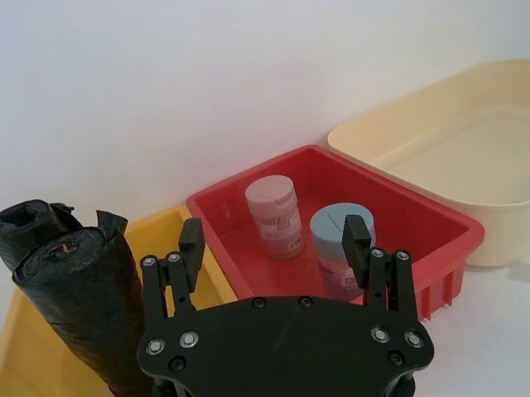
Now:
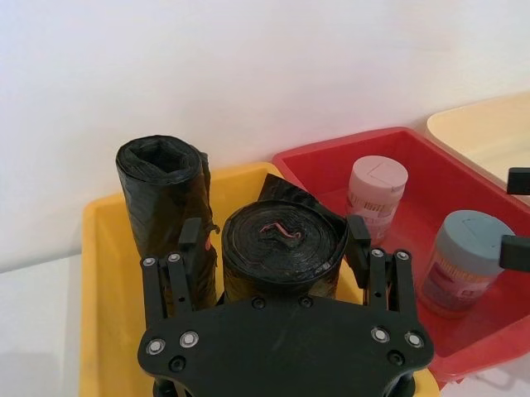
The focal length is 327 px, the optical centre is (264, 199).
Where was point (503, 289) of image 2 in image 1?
hidden
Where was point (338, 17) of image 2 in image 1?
[200, 71]
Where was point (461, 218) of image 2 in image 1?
[327, 212]
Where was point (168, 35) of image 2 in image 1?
[50, 121]
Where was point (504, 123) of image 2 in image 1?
[418, 118]
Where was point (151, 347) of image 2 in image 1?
on the gripper
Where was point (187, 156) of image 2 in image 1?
[39, 212]
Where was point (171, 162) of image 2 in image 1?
[30, 220]
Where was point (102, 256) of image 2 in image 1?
[28, 318]
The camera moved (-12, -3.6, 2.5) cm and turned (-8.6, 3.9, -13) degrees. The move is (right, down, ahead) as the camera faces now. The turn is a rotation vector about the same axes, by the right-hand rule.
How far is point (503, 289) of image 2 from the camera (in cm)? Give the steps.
In image 1: hidden, so can't triangulate
Estimated depth ≈ 30.4 cm
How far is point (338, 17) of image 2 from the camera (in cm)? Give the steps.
In image 1: (200, 71)
Lens distortion: small
Corrected for the turn = (200, 71) rotated by (8.6, -3.9, 13) degrees = (210, -7)
Disparity in x = 210 - 338 = -128 px
Pixels from centre = 210 - 264 = -54 px
Depth = (focal length * move right - pixels from centre * move ahead) / disparity = (327 * (-12) - (-54) * 2.5) / (-128) = (-3924 - (-135)) / (-128) = -3789 / (-128) = 29.6 cm
